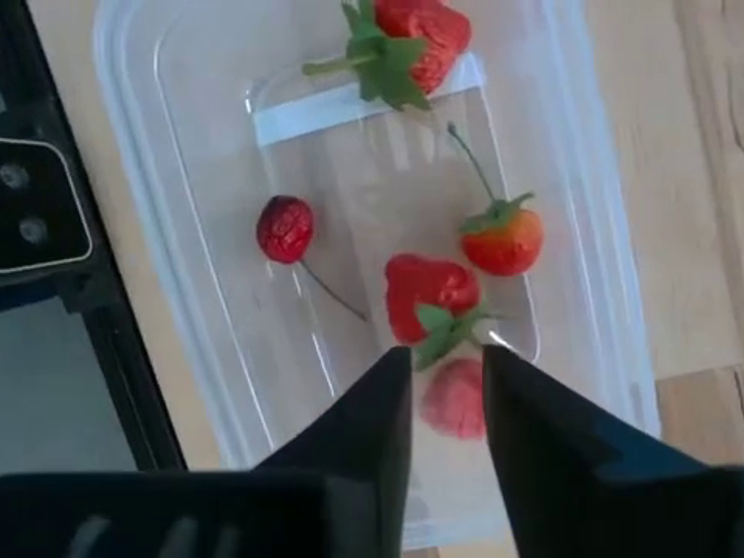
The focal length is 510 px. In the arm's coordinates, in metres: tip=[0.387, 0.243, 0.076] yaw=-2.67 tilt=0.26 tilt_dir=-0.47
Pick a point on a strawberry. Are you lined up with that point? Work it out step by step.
Strawberry: pixel (431, 295)
Going straight down, the gripper lands at: (466, 310)
Error right in the picture ≈ -0.012 m
Error up in the picture ≈ 0.005 m
Picture right, in the arm's axes = (cos(yaw), sin(yaw)) = (cos(-2.67), sin(-2.67)) = (-0.891, -0.454)
Picture up, in the arm's axes = (-sin(yaw), cos(yaw)) = (0.454, -0.891)
Move = error right * picture right + error up * picture up = -0.012 * (-0.891, -0.454) + 0.005 * (0.454, -0.891) = (0.013, 0.001) m
Target = tip + move = (0.387, 0.243) + (0.013, 0.001) = (0.400, 0.244) m
Length of the move = sqrt(0.013^2 + 0.001^2) = 0.013 m
Lined up (within 0.02 m)? 0.013 < 0.02, so yes
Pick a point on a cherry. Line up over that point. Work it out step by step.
Cherry: pixel (287, 228)
Going straight down, the gripper lands at: (466, 310)
Error right in the picture ≈ -0.063 m
Error up in the picture ≈ 0.026 m
Picture right, in the arm's axes = (cos(yaw), sin(yaw)) = (cos(-2.67), sin(-2.67)) = (-0.891, -0.454)
Picture up, in the arm's axes = (-sin(yaw), cos(yaw)) = (0.454, -0.891)
Move = error right * picture right + error up * picture up = -0.063 * (-0.891, -0.454) + 0.026 * (0.454, -0.891) = (0.068, 0.005) m
Target = tip + move = (0.387, 0.243) + (0.068, 0.005) = (0.455, 0.248) m
Length of the move = sqrt(0.068^2 + 0.005^2) = 0.068 m
Already lined up (within 0.02 m)? 0.068 >= 0.02, so no
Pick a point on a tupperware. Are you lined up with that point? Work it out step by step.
Tupperware: pixel (132, 93)
Going straight down, the gripper lands at: (466, 310)
Error right in the picture ≈ -0.130 m
Error up in the picture ≈ 0.076 m
Picture right, in the arm's axes = (cos(yaw), sin(yaw)) = (cos(-2.67), sin(-2.67)) = (-0.891, -0.454)
Picture up, in the arm's axes = (-sin(yaw), cos(yaw)) = (0.454, -0.891)
Move = error right * picture right + error up * picture up = -0.130 * (-0.891, -0.454) + 0.076 * (0.454, -0.891) = (0.150, -0.009) m
Target = tip + move = (0.387, 0.243) + (0.150, -0.009) = (0.537, 0.234) m
Length of the move = sqrt(0.150^2 + (-0.009)^2) = 0.150 m
Lined up (within 0.02 m)? 0.150 >= 0.02, so no
